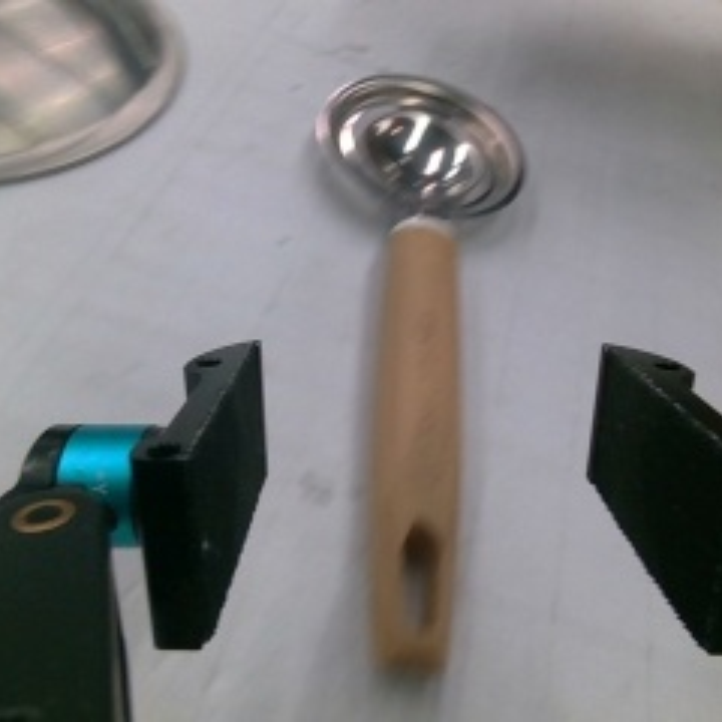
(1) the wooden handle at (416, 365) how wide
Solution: 2.1 cm or so.
